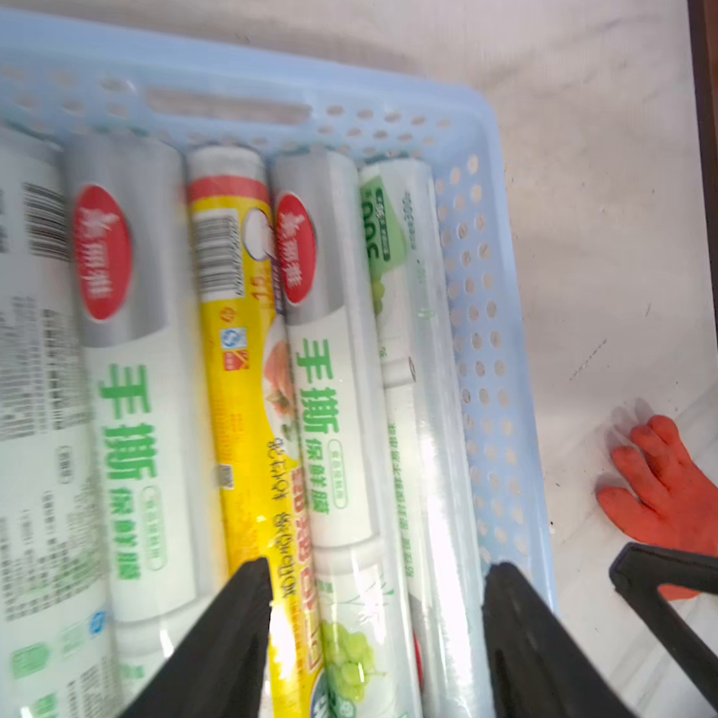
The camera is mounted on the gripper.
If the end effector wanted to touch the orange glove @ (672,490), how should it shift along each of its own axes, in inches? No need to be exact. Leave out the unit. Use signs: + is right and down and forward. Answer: (10, 7, 8)
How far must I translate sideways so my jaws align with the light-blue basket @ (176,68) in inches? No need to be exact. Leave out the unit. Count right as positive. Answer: -3
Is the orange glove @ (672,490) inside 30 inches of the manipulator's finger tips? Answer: Yes.
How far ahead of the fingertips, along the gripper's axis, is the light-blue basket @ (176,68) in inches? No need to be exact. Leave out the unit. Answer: 5
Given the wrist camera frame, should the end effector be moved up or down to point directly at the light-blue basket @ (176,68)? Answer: up
